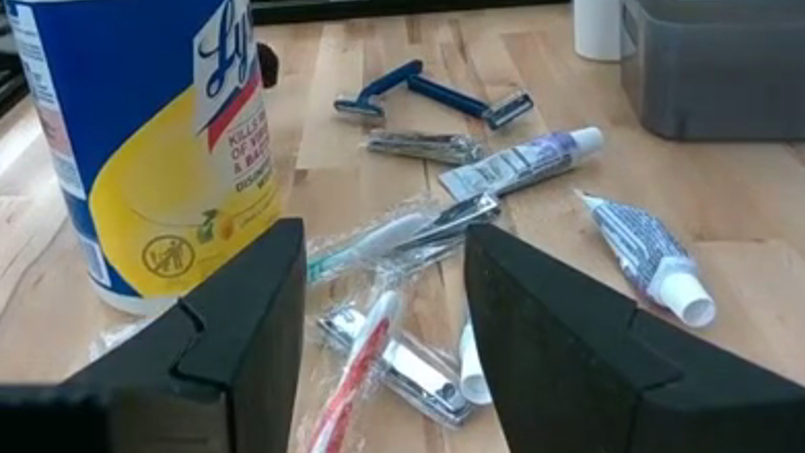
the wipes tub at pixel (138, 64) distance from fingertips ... 0.13 m
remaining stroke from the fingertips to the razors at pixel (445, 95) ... 0.29 m
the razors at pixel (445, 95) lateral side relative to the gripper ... right
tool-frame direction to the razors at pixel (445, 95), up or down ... down
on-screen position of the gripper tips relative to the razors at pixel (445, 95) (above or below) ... below
